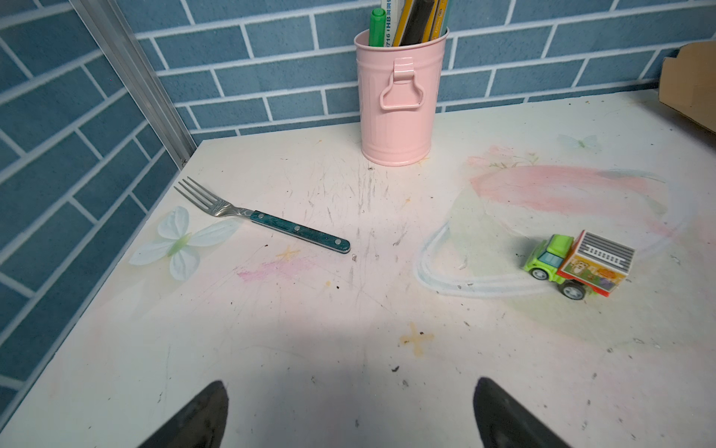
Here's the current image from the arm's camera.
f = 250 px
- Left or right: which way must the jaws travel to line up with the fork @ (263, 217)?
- Left
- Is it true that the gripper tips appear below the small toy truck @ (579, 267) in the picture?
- Yes
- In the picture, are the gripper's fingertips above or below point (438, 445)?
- Above
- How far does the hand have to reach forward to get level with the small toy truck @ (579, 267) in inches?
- 3.4 inches
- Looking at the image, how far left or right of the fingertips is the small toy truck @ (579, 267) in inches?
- 6.4 inches to the right
